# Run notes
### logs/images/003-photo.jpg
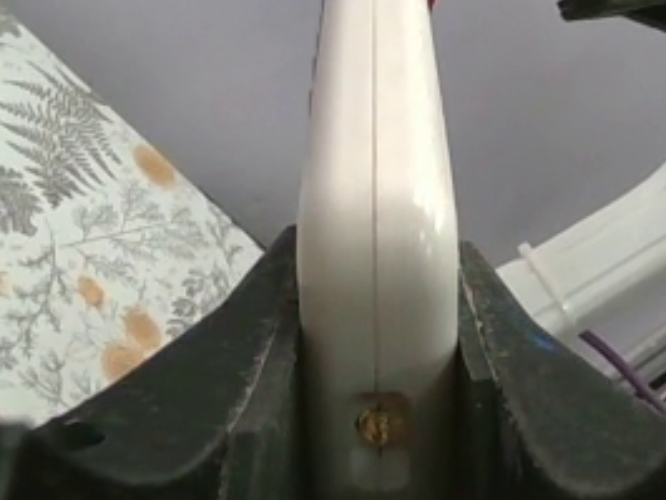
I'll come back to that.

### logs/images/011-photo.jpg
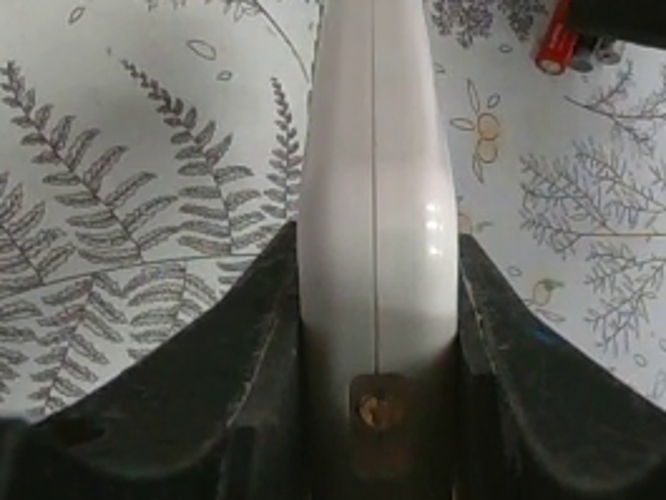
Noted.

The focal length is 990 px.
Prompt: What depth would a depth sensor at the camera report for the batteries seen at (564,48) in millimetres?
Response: Approx. 331 millimetres.

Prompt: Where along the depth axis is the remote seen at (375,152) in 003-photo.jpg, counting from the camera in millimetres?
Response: Approx. 105 millimetres.

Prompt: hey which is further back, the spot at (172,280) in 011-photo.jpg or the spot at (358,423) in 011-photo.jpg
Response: The spot at (172,280) in 011-photo.jpg.

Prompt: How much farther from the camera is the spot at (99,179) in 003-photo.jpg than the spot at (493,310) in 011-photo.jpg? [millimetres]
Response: 578 millimetres.

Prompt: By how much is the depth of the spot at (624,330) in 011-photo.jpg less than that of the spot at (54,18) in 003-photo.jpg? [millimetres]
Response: 428 millimetres.

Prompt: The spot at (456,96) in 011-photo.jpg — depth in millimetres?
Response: Approx. 307 millimetres.

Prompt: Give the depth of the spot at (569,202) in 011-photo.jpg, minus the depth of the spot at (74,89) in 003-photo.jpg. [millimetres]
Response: -399 millimetres.

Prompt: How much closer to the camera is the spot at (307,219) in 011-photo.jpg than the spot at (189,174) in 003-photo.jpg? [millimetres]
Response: 728 millimetres.

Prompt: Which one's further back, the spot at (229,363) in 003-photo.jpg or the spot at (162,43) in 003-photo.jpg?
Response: The spot at (162,43) in 003-photo.jpg.

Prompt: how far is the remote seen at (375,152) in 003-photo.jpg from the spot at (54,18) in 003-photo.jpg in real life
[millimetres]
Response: Approx. 732 millimetres.

